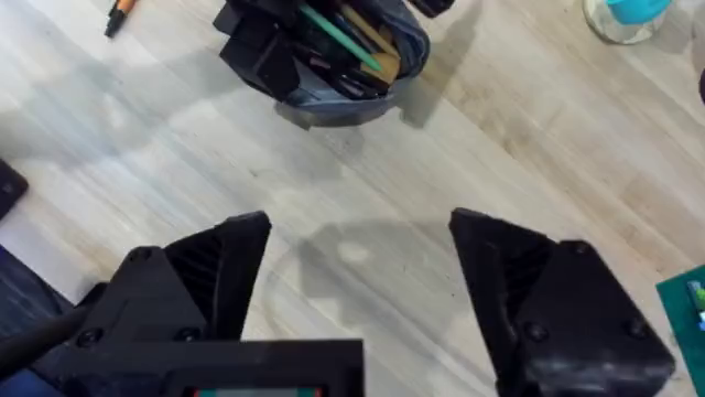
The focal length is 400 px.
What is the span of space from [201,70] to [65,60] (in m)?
0.151

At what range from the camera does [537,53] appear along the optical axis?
478 mm

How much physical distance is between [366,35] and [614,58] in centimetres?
30.5

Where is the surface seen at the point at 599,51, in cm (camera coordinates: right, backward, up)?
(29.0, -48.2, 17.0)

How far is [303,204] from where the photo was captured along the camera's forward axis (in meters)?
0.461

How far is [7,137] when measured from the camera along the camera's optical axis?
448 millimetres

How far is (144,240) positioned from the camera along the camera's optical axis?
0.452 meters

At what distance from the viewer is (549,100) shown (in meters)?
0.477

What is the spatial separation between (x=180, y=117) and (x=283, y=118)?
117 millimetres

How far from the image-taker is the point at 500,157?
18.60 inches

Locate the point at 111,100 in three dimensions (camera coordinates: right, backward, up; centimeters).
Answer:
(-27.8, -45.4, 10.4)

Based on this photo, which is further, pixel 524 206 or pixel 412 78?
pixel 524 206

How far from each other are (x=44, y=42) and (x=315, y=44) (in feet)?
1.017

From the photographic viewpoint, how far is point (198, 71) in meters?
0.460

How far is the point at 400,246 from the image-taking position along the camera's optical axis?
0.464 metres

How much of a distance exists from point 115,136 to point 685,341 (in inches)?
27.63

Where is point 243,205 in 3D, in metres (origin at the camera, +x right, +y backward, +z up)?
(-0.129, -0.458, -0.015)

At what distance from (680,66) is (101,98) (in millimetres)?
681

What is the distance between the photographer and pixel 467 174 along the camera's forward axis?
470 millimetres

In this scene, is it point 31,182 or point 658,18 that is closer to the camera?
point 31,182

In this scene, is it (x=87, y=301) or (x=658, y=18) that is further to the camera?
(x=658, y=18)
